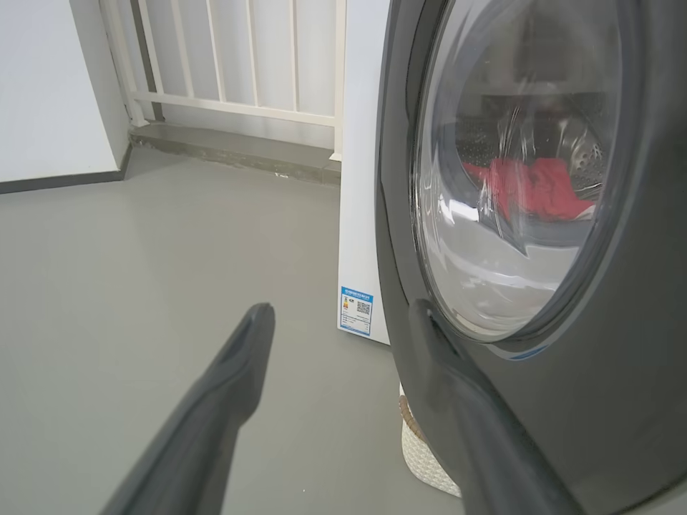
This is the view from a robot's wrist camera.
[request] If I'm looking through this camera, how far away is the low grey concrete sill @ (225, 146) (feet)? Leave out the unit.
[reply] 4.8
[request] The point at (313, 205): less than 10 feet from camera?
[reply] Yes
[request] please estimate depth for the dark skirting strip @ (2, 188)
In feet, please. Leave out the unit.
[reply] 4.0
